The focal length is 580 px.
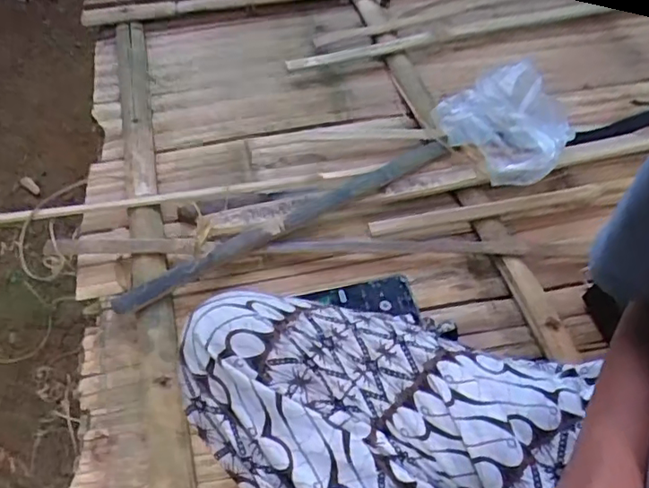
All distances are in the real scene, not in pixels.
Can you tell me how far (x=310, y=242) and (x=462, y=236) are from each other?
0.20 meters

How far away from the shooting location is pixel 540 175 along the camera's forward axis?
0.74 metres

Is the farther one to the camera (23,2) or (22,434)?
(23,2)

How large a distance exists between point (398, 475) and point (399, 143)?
0.49 meters

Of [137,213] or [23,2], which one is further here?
[23,2]

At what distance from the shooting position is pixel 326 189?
782 mm

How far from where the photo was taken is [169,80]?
3.221 ft

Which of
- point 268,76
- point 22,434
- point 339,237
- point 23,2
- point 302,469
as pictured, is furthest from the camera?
point 23,2

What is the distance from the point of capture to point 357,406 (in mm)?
473

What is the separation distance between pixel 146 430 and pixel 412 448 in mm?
293

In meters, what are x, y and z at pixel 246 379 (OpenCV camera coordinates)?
(-0.063, 0.110, 0.465)

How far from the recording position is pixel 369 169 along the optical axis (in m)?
0.81

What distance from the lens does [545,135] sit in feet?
2.47

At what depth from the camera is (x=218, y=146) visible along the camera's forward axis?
2.820 feet

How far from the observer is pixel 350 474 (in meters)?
0.45

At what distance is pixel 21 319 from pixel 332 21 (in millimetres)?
863

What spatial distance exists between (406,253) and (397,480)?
1.106 ft

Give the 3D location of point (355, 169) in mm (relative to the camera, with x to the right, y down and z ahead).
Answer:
(44, -105, 811)

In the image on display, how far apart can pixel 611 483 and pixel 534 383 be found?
0.511 feet

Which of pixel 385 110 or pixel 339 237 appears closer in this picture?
pixel 339 237

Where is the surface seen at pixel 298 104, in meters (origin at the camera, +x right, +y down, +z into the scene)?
(-0.043, -0.233, 0.965)

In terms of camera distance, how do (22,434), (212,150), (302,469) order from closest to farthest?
1. (302,469)
2. (212,150)
3. (22,434)

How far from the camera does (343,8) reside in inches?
40.10
